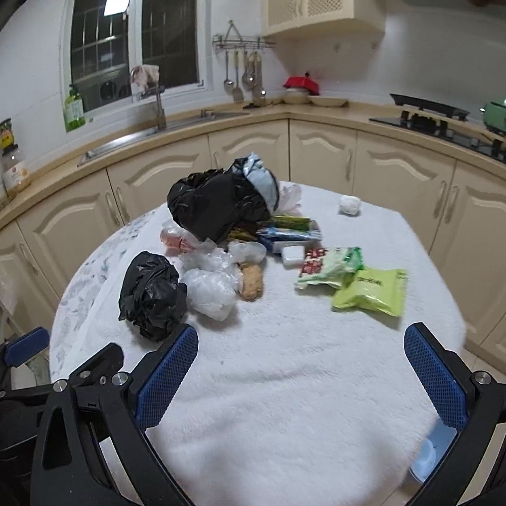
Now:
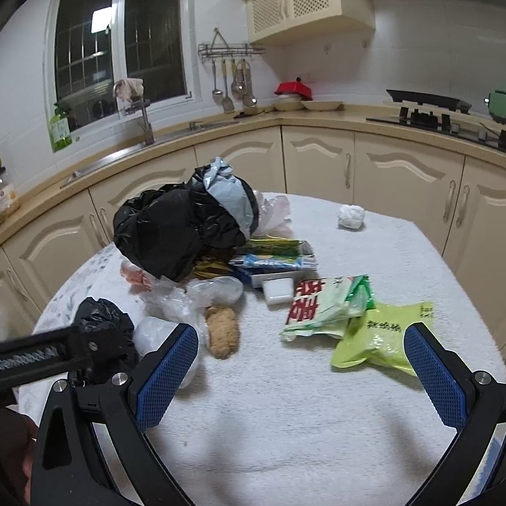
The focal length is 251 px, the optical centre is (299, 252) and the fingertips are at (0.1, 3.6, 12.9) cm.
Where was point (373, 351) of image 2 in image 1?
[361, 297]
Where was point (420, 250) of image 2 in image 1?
[401, 234]
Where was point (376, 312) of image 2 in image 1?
[365, 272]
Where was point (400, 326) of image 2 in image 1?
[381, 282]
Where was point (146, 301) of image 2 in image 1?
[185, 260]
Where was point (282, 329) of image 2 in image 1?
[296, 281]
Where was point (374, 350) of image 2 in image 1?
[362, 296]
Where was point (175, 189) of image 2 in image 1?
[219, 174]
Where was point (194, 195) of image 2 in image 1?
[235, 179]
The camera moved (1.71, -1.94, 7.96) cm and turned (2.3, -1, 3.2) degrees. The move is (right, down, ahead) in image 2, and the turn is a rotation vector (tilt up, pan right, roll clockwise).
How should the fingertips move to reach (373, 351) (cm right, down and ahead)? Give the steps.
In image 1: (361, 297)
Lens distortion: too large to triangulate
Depth ~ 16.4 cm
Right of the camera ~ 5.3 cm
Down from the camera ~ 7.1 cm
Offset = (right, down, depth) - fingertips = (5.3, 7.1, 16.4) - (0.1, 3.6, 12.9) = (5.2, 3.5, 3.5) cm
Between the fingers? no
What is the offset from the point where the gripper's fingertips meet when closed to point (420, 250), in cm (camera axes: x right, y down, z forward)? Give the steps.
In image 1: (401, 234)
Lens distortion: too large to triangulate
Depth ~ 26.3 cm
Right of the camera ~ 13.8 cm
Down from the camera ~ -0.3 cm
Offset = (right, down, depth) - fingertips = (13.8, -0.3, 26.3) - (0.1, 3.6, 12.9) = (13.7, -3.9, 13.4) cm
Between the fingers? no
